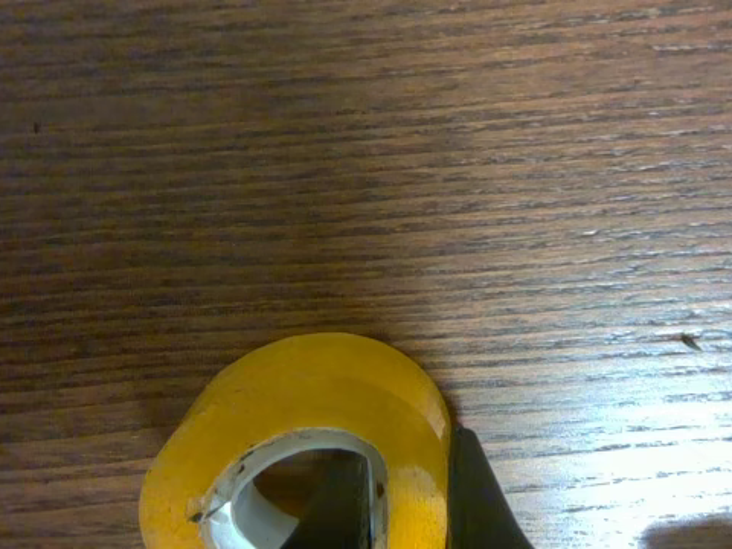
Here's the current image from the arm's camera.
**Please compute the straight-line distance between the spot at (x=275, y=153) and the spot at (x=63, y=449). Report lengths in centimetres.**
about 7.7 cm

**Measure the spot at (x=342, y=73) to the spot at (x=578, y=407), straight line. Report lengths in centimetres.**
about 7.5 cm

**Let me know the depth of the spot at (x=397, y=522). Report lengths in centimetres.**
about 8.1 cm

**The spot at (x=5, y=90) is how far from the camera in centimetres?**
about 9.0 cm

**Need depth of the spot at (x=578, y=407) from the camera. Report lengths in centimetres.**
about 9.3 cm

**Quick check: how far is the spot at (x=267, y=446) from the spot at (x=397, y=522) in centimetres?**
about 2.5 cm

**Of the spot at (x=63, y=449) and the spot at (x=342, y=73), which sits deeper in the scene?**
the spot at (x=63, y=449)

